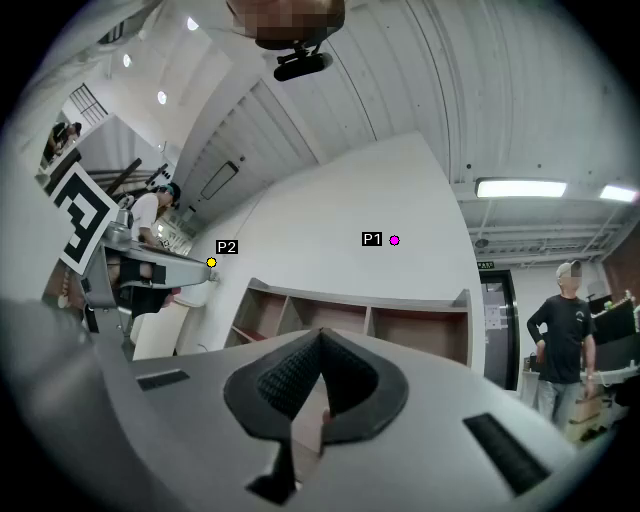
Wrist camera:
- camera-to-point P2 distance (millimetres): 1659
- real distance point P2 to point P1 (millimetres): 2010
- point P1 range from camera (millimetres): 619
